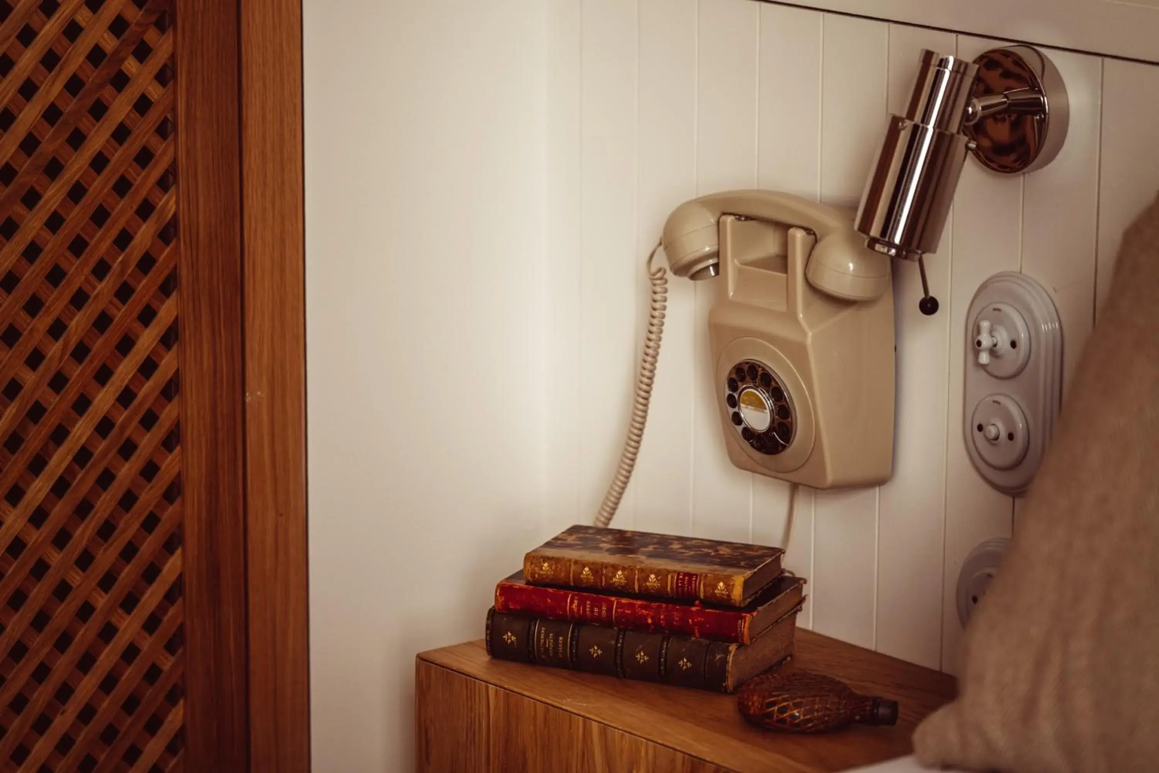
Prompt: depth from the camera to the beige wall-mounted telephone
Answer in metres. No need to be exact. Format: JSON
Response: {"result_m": 1.3}

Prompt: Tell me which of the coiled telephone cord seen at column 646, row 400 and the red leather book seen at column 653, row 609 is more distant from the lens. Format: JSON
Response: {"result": "coiled telephone cord"}

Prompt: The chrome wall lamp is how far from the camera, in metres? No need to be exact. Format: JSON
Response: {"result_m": 1.2}

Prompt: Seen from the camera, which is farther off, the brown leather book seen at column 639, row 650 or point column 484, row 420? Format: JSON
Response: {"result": "point column 484, row 420"}

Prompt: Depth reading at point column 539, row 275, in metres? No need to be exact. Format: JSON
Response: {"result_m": 1.7}

